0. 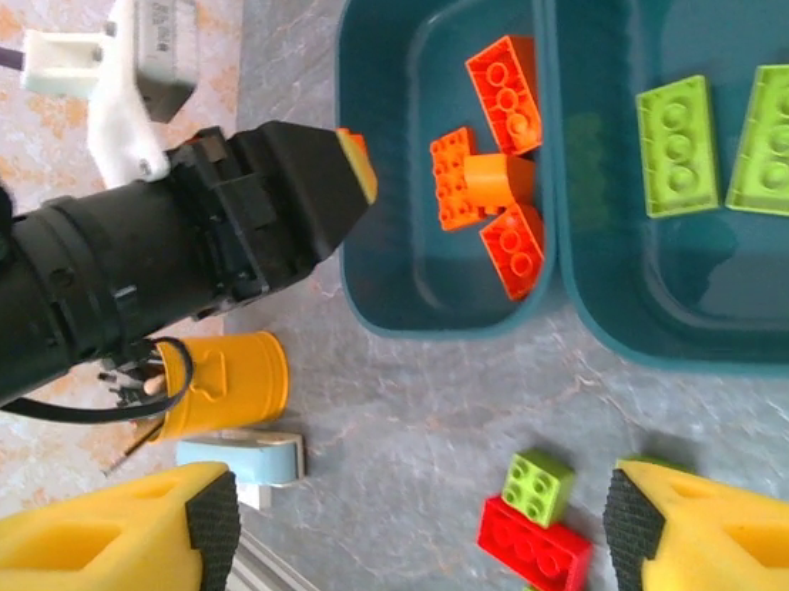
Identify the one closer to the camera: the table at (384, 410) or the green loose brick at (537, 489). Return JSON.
{"estimate": "green loose brick"}
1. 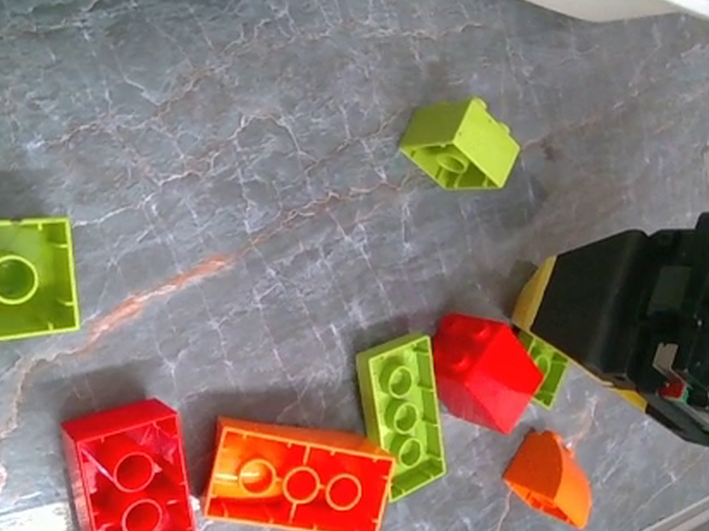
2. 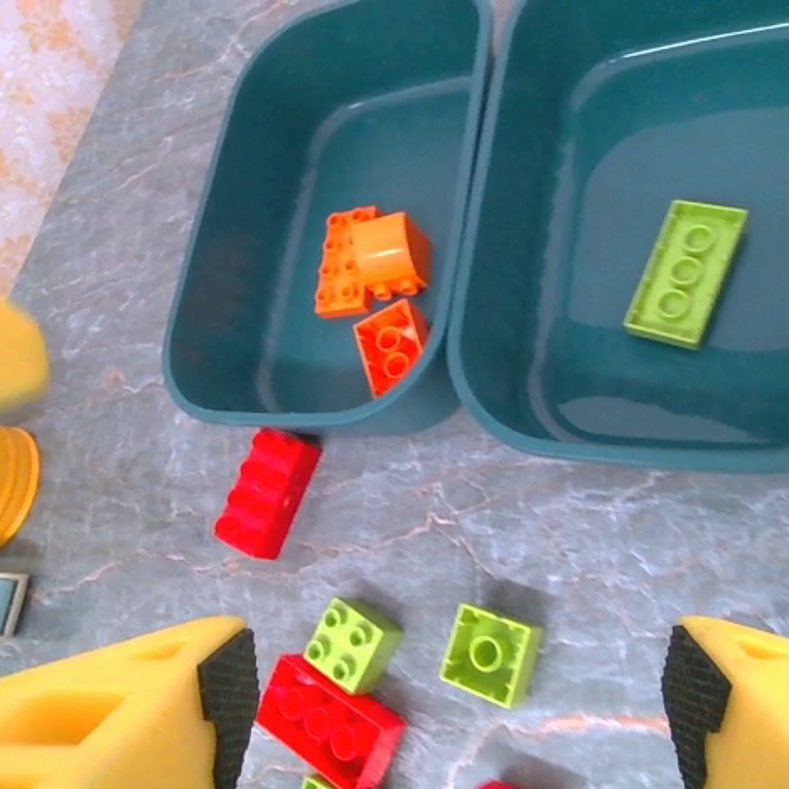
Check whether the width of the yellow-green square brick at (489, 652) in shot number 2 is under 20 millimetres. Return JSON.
{"estimate": false}
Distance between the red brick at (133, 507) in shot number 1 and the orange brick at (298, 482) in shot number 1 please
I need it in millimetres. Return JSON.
{"estimate_mm": 58}
